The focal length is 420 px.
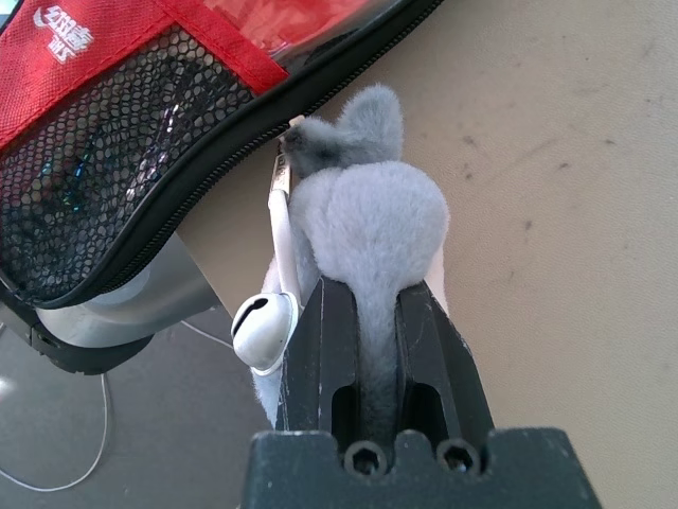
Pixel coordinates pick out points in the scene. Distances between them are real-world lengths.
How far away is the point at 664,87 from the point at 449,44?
74mm

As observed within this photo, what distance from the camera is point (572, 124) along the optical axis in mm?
146

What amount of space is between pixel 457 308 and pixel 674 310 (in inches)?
2.77

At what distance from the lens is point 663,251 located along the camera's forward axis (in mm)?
139

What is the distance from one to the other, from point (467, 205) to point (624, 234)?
53 millimetres

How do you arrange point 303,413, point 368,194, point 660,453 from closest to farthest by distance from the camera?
point 303,413 → point 368,194 → point 660,453

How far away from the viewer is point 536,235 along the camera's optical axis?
148 millimetres

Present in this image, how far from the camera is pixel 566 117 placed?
0.147m

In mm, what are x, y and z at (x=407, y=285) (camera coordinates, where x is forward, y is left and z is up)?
(94, -17, -7)

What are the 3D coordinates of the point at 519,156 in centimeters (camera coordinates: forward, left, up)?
(15.0, -6.8, 3.5)

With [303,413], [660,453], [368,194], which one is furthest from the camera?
[660,453]

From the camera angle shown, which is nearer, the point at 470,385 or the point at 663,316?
the point at 470,385

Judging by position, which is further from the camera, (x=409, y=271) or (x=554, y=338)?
(x=554, y=338)

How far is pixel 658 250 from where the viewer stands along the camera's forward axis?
13.9 centimetres

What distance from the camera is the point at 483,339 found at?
152 millimetres

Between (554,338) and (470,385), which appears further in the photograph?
(554,338)

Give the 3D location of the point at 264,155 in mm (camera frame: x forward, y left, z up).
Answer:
(167, 27, 40)

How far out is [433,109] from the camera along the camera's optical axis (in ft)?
0.514

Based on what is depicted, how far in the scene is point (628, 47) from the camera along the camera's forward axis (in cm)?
14.2

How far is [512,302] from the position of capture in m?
0.150

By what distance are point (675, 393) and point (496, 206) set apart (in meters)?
0.085

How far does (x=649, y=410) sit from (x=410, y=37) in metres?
0.157

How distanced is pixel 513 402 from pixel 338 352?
0.333 ft
